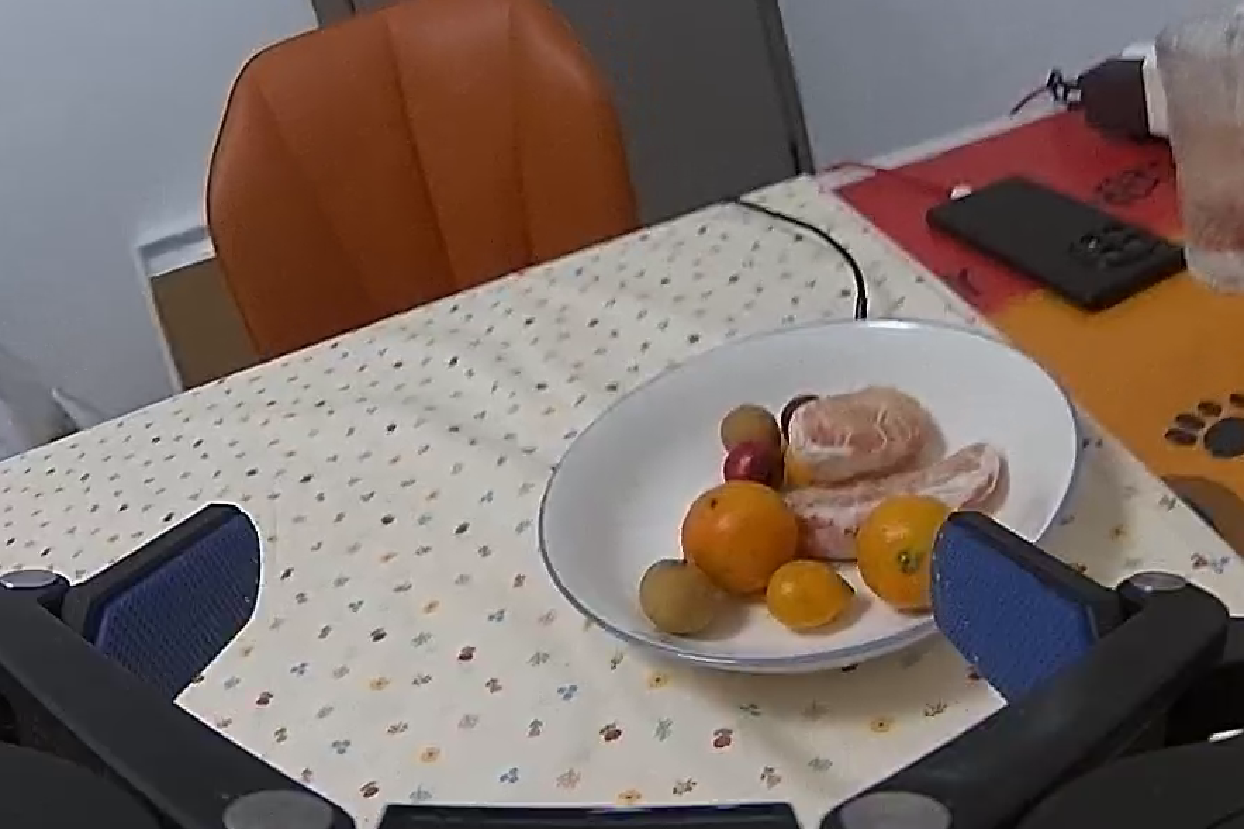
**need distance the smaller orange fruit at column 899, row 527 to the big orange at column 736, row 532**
It comes to 60 mm.

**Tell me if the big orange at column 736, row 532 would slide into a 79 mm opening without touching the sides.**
yes

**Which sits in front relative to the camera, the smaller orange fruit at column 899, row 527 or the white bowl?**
The smaller orange fruit, it seems.

